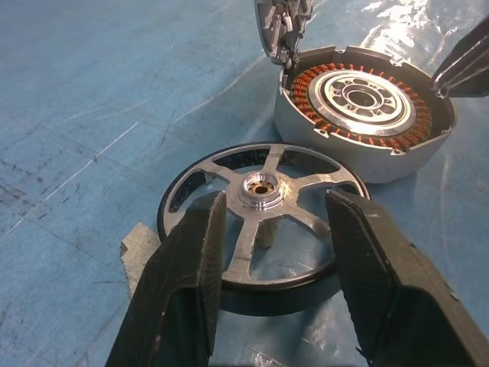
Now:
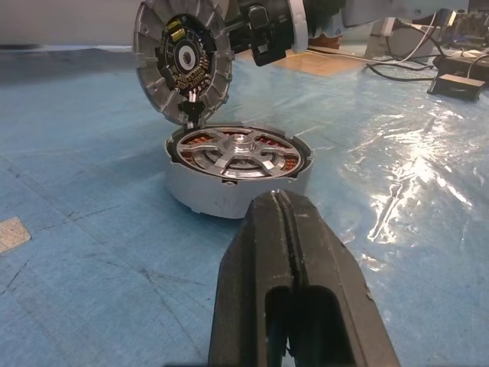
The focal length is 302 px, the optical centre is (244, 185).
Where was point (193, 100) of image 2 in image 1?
[291, 27]
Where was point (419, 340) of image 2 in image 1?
out of view
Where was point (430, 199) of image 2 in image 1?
out of view
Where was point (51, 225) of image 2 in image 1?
hidden
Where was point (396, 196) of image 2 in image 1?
out of view
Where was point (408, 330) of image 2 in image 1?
out of view
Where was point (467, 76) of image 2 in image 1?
out of view
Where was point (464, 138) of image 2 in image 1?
out of view
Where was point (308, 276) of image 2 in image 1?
on the gripper
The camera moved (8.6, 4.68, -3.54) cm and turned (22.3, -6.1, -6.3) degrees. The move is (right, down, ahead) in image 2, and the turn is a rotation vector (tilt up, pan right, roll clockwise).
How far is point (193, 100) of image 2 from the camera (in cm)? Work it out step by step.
Same point in image 1: (291, 27)
Lens distortion: small
Without the rotation = (291, 27) rotated by (-22.3, 6.1, 6.3) degrees = (327, 162)
Disparity in x = 327 − 193 = 134 px
Pixels from centre = 327 − 244 = 83 px
Depth = (focal length × move right − pixels from centre × move ahead) / disparity = (302 × 8.6 − 83 × (-3.54)) / 134 = (2597.2 − (-293.82)) / 134 = 2891.02 / 134 = 21.6 cm
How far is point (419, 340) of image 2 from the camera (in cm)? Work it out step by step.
Same point in image 1: out of view, so can't triangulate
Estimated depth ≈ 12.6 cm
